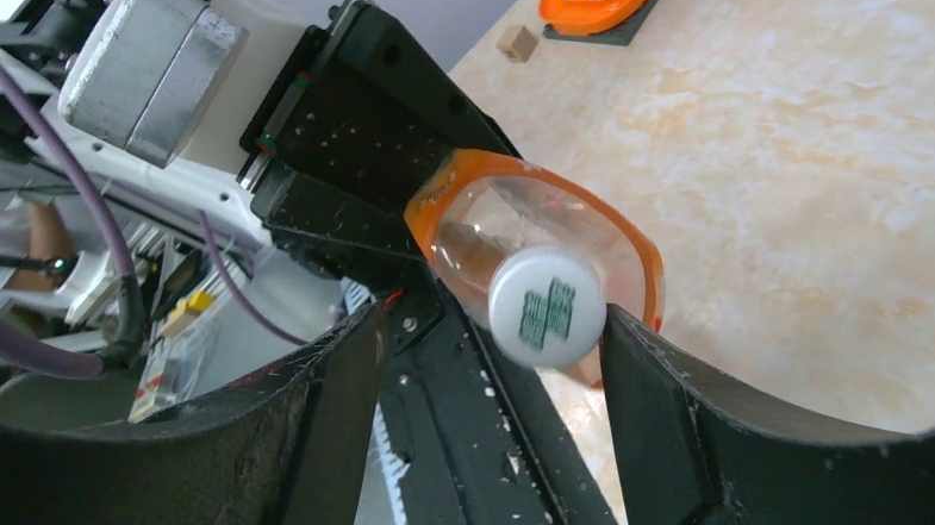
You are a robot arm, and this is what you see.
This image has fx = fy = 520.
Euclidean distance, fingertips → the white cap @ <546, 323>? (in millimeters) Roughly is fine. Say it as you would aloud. Twenty-four millimetres.
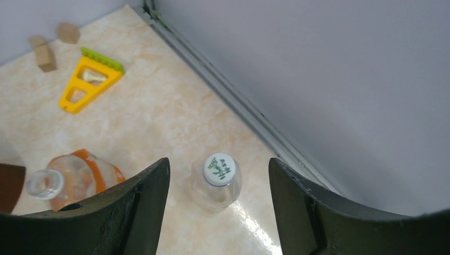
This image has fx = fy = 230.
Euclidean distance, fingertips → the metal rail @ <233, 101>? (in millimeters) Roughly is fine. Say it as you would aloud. Three hundred seventy-six millimetres.
